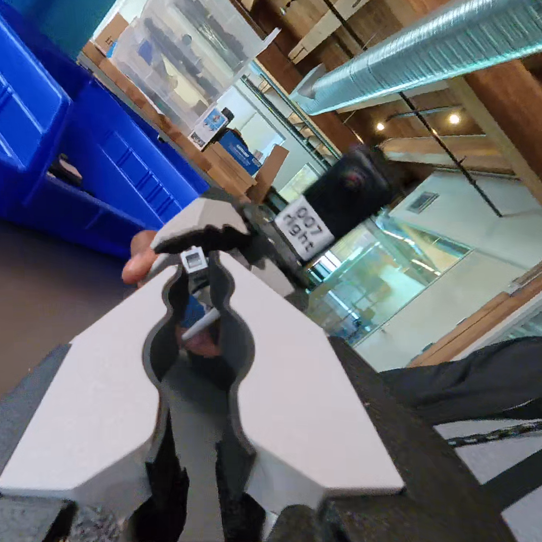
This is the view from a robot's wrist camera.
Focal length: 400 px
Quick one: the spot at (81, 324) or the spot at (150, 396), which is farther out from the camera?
The spot at (81, 324)
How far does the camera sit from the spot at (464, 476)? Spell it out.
Three inches
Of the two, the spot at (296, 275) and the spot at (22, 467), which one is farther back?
The spot at (296, 275)
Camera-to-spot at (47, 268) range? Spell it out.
Eleven inches
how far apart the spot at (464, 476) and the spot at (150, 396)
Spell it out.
Two inches
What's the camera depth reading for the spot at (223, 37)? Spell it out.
Sixty-four inches
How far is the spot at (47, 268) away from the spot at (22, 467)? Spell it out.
Ten inches
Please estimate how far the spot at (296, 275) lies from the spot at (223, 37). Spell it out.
Sixty-five inches
